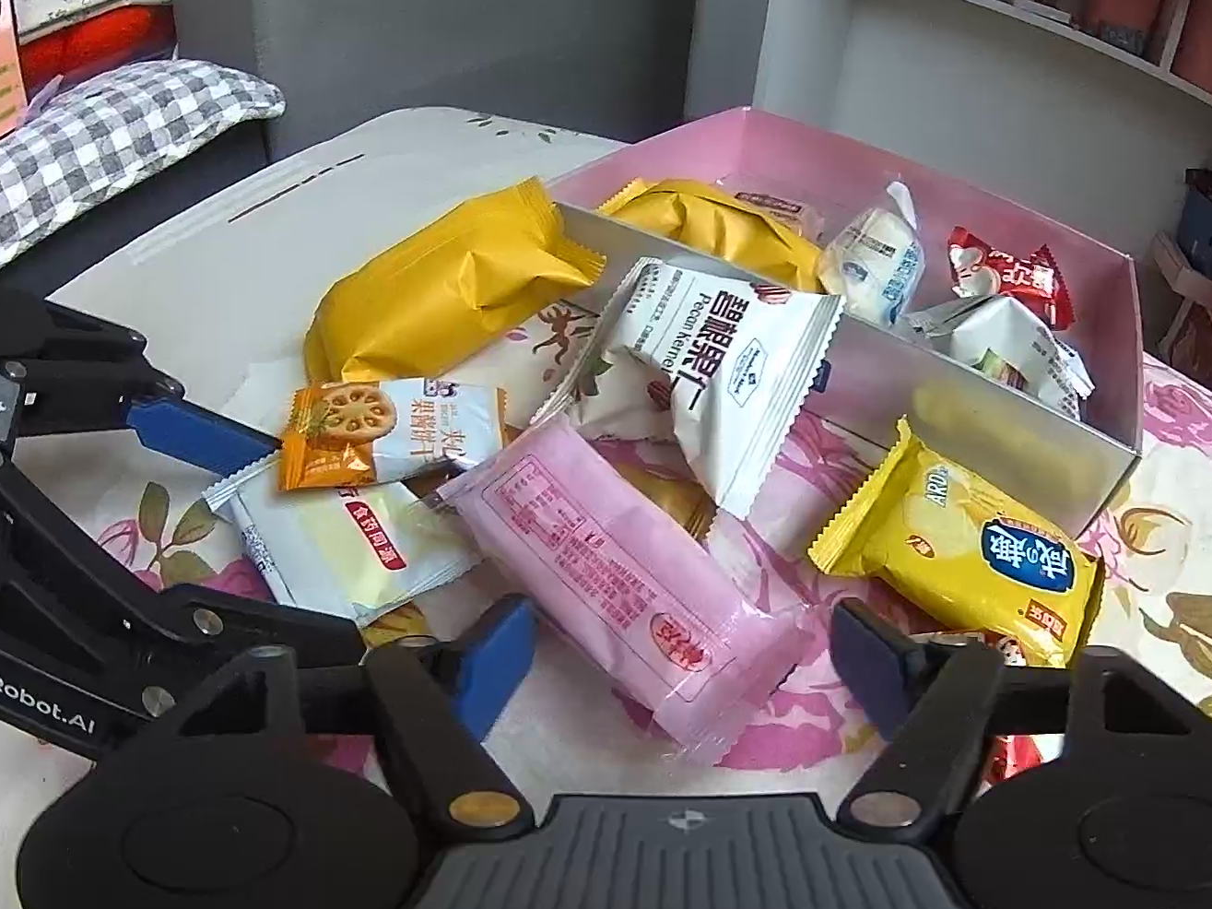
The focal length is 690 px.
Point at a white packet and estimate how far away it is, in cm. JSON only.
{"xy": [704, 361], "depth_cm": 19.2}
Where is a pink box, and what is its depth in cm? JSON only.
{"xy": [1063, 465], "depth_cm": 20.4}
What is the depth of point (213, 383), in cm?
23.3
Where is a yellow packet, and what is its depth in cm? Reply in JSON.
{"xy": [960, 548], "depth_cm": 18.4}
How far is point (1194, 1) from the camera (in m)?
0.577
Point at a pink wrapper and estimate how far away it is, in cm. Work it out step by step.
Pixel: (606, 565)
Edge pixels: (568, 635), (675, 523)
Span in the image = √((675 − 568)² + (635 − 523)²) = 155 px
True span ≈ 3.7 cm
Distance = focal length × true span ÷ span in the image = 690 × 3.7 ÷ 155 = 16.5 cm
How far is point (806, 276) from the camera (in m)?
0.262
